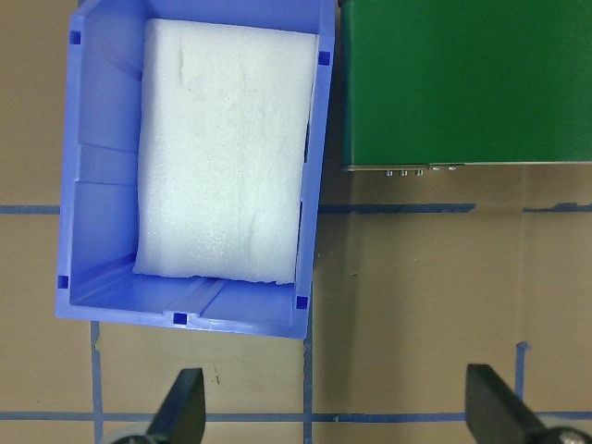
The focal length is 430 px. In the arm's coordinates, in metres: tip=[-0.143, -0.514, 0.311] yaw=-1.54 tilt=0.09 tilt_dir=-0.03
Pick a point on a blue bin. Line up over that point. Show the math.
Blue bin: at (99, 289)
Where the gripper would land: (315, 290)
Offset right in the picture ~ -0.190 m
Offset up in the picture ~ -0.003 m
Picture right, in the arm's axes = (cos(yaw), sin(yaw)) = (cos(-1.54), sin(-1.54)) = (0.031, -1.000)
Picture up, in the arm's axes = (-sin(yaw), cos(yaw)) = (1.000, 0.031)
Move = offset right * picture right + offset up * picture up = -0.190 * (0.031, -1.000) + (-0.003) * (1.000, 0.031) = (-0.009, 0.190) m
Target = tip + move = (-0.143, -0.514) + (-0.009, 0.190) = (-0.152, -0.324) m
Length of the move = sqrt((-0.009)**2 + 0.190**2) = 0.190 m
Already lined up (within 0.02 m)? 0.190 >= 0.02, so no
